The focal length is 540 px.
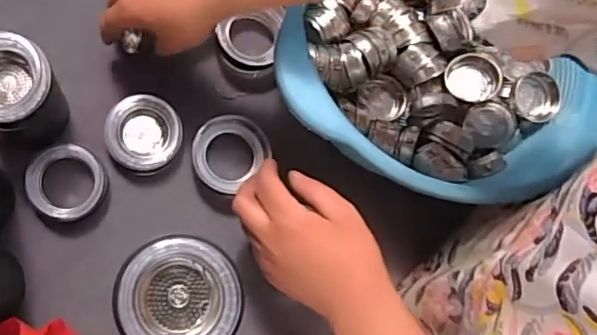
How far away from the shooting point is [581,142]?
1.542ft

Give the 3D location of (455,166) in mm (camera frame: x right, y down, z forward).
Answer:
(128, -1, 484)

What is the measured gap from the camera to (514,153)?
0.520 m

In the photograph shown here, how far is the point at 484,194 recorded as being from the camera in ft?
1.401

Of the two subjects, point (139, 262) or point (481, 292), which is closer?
point (139, 262)

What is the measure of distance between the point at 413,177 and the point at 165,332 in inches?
8.80

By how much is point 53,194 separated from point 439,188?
31.6 centimetres

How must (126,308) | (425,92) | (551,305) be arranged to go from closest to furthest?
1. (126,308)
2. (551,305)
3. (425,92)

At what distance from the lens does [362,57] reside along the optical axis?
49.1 centimetres

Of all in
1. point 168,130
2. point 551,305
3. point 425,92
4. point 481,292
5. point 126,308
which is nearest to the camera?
point 126,308

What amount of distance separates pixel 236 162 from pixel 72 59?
22.8cm

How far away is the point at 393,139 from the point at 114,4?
264 millimetres

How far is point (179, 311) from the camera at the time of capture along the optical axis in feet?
0.964

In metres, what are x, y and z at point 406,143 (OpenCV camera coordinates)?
(0.091, -0.022, 0.498)

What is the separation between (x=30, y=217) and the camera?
438 mm

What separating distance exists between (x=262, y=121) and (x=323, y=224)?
18.1 cm

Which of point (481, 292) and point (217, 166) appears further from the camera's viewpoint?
point (217, 166)

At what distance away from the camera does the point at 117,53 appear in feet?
1.595

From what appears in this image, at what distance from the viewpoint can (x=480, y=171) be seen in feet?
1.659

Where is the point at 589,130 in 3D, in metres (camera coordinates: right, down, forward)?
(0.226, -0.030, 0.477)

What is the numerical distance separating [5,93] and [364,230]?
0.282 metres

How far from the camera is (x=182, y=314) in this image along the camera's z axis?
0.294 metres

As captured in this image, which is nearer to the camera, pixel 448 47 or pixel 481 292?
pixel 481 292
